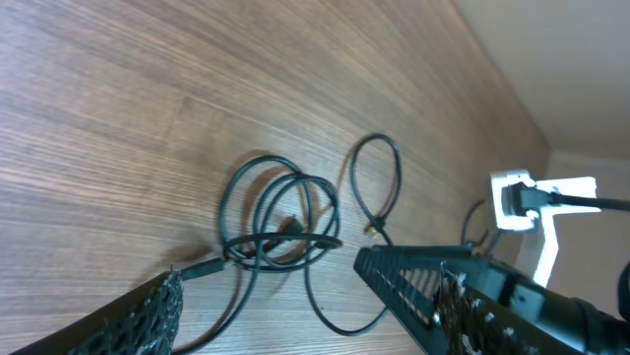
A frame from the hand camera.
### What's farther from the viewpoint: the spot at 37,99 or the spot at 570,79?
The spot at 570,79

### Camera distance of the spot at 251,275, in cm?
33.2 cm

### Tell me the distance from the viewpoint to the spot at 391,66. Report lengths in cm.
40.4 cm

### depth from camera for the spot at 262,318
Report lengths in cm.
35.1 cm

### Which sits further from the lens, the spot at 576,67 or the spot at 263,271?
The spot at 576,67

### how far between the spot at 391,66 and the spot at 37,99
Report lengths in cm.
35.2 cm

